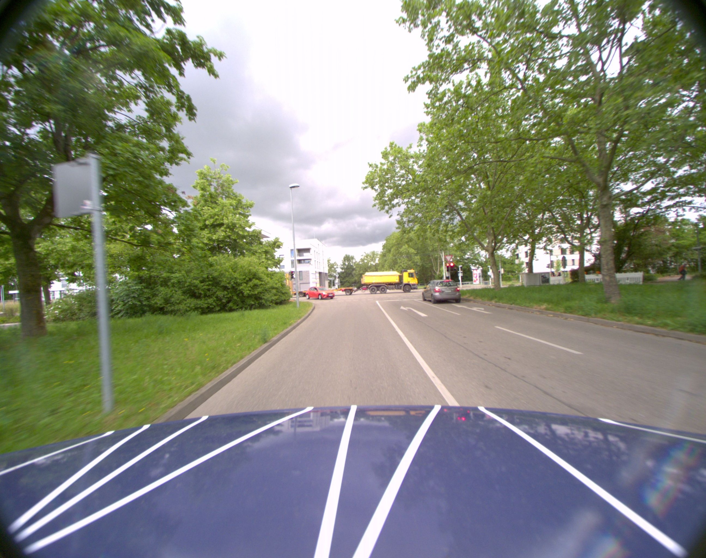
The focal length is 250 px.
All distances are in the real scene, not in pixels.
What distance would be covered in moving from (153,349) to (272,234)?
78353 mm

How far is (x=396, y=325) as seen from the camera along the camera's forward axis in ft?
30.9

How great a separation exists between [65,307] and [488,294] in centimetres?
2459

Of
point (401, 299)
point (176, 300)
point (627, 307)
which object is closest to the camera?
point (627, 307)

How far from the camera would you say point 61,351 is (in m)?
5.64

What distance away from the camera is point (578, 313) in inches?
341

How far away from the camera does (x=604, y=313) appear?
795 centimetres

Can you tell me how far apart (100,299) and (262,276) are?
886 centimetres

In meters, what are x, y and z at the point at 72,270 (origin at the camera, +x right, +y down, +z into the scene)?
(-17.31, -0.72, 15.23)

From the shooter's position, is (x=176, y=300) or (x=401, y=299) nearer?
(x=176, y=300)

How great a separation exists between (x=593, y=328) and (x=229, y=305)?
1890 cm

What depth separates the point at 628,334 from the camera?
663 centimetres

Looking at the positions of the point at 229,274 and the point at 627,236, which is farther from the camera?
the point at 627,236

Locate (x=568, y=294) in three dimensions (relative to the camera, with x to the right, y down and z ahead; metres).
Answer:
(10.04, 0.58, 11.66)

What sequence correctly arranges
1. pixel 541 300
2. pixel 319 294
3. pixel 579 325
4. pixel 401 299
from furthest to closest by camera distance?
pixel 319 294 → pixel 401 299 → pixel 541 300 → pixel 579 325

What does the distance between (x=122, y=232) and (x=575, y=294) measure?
25378mm

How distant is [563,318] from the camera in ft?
29.1

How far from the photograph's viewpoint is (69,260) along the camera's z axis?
50.1ft

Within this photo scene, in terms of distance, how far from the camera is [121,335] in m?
7.94

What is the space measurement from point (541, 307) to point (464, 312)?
307 centimetres

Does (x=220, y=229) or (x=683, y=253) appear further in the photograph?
(x=683, y=253)

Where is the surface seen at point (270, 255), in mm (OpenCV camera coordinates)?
(-7744, -2467, 22945)

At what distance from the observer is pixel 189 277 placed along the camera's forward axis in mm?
14367
